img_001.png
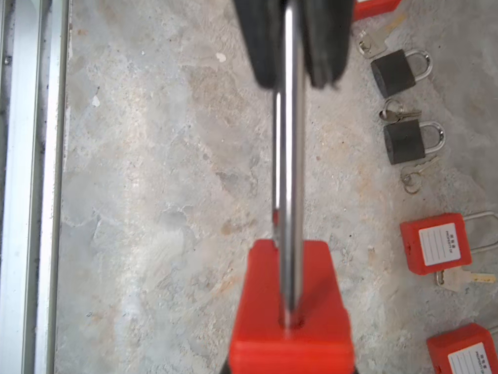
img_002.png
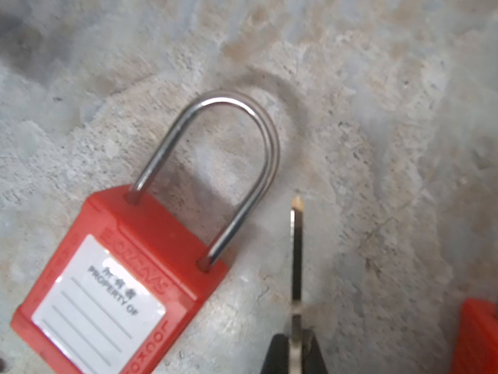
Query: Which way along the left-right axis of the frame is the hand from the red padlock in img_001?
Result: left
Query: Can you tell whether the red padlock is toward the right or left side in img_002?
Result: left
